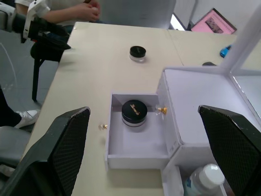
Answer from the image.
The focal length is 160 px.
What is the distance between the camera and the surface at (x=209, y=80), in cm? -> 29.3
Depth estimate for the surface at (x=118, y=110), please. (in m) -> 0.351
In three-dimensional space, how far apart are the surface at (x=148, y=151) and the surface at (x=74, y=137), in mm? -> 247
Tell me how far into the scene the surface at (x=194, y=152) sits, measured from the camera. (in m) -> 0.208
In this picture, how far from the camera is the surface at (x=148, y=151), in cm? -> 30.0
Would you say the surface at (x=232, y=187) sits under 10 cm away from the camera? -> Yes
